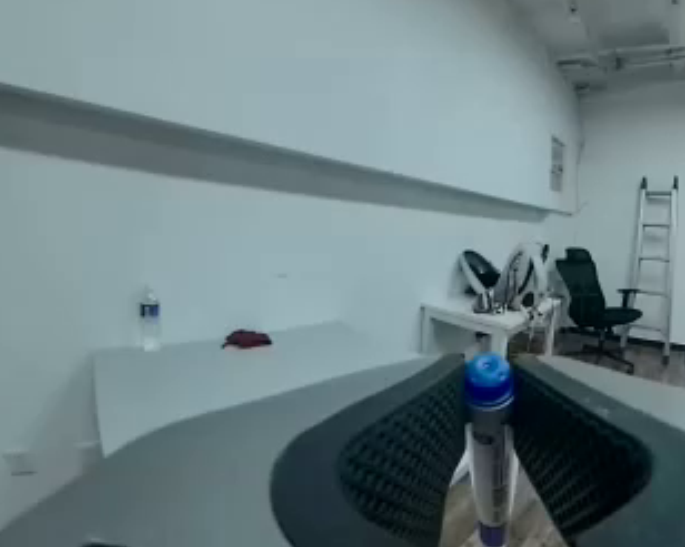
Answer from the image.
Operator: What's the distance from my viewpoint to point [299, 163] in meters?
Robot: Relative to the camera, point [299, 163] sits at a depth of 1.34 m.
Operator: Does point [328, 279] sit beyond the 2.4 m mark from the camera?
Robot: no
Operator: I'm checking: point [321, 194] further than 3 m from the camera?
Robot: no
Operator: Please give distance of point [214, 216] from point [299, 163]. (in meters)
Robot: The distance of point [214, 216] from point [299, 163] is about 0.38 m.
